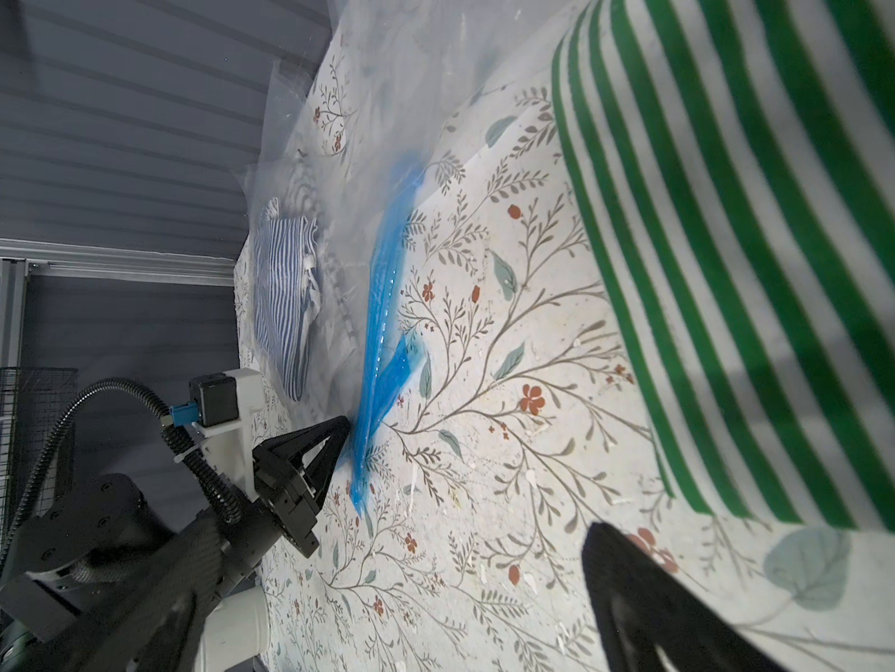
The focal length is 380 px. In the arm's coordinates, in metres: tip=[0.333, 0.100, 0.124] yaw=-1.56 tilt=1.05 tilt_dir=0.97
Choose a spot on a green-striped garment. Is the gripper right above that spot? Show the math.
Green-striped garment: at (755, 232)
Spot straight below the gripper: (628, 467)
Error right in the picture ~ 0.055 m
Error up in the picture ~ 0.073 m
Picture right, in the arm's axes = (cos(yaw), sin(yaw)) = (cos(-1.56), sin(-1.56)) = (0.011, -1.000)
Picture up, in the arm's axes = (-sin(yaw), cos(yaw)) = (1.000, 0.011)
Move = error right * picture right + error up * picture up = 0.055 * (0.011, -1.000) + 0.073 * (1.000, 0.011) = (0.074, -0.054) m
Goal = tip + move = (0.333, 0.100) + (0.074, -0.054) = (0.407, 0.046) m
Distance to move = sqrt(0.074**2 + (-0.054)**2) = 0.092 m
Lined up (within 0.02 m)? 0.092 >= 0.02, so no
